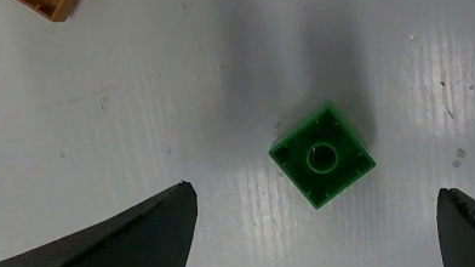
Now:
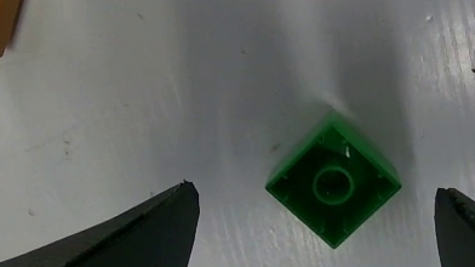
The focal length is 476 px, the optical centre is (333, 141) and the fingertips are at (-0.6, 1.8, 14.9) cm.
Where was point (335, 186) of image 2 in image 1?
[323, 159]
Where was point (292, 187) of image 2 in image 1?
[290, 155]
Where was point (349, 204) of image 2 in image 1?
[333, 174]
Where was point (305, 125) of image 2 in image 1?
[304, 109]
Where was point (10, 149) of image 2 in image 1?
[54, 99]
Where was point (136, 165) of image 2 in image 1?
[161, 125]
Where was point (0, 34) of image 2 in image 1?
[68, 3]
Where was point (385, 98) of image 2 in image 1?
[370, 96]
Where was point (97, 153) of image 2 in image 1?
[129, 111]
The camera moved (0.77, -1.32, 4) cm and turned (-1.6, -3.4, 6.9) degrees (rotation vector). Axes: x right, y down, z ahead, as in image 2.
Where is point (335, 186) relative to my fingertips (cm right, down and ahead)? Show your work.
Match in image 1: (323, 159)
Lens distortion: small
With the camera's turn undone = (323, 159) rotated by (1.6, 3.4, -6.9) degrees = (353, 145)
Shift in y = 145 - 186 = -41 px
Pixels from centre = 145 - 141 = 4 px
Depth = (focal length * move down - pixels from centre * move ahead) / shift = (476 * (-1.32) - 4 * 4) / (-41) = (-628.32 - 16) / (-41) = -644.32 / (-41) = 15.7 cm
Right of the camera = (x - centre x) * depth / focal length = (335 - 333) * 15.7 / 476 = 0.1 cm
Down from the camera = (y - centre y) * depth / focal length = (186 - 141) * 15.7 / 476 = 1.5 cm
Offset = (right, down, depth) - fingertips = (0.1, 1.5, 15.7) - (-0.6, 1.8, 14.9) = (0.7, -0.3, 0.8) cm
Is that point where the fingertips would close? maybe
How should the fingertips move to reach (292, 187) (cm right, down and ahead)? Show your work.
Match in image 1: (290, 155)
Lens distortion: small
With the camera's turn undone = (290, 155) rotated by (1.6, 3.4, -6.9) degrees = (319, 145)
Shift in y = 145 - 187 = -42 px
Pixels from centre = 145 - 141 = 4 px
Depth = (focal length * move down - pixels from centre * move ahead) / shift = (476 * (-1.32) - 4 * 4) / (-42) = (-628.32 - 16) / (-42) = -644.32 / (-42) = 15.3 cm
Right of the camera = (x - centre x) * depth / focal length = (292 - 333) * 15.3 / 476 = -1.3 cm
Down from the camera = (y - centre y) * depth / focal length = (187 - 141) * 15.3 / 476 = 1.5 cm
Offset = (right, down, depth) - fingertips = (-1.3, 1.5, 15.3) - (-0.6, 1.8, 14.9) = (-0.7, -0.3, 0.4) cm
Is that point where the fingertips would close? yes
